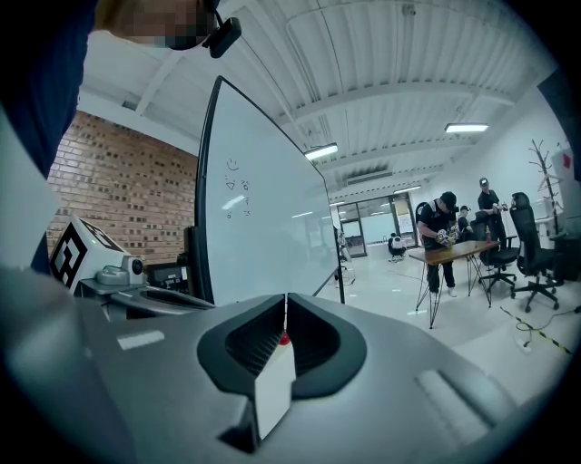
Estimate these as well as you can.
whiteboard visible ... yes
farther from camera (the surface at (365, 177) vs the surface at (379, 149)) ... surface at (365, 177)
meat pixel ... meat not visible
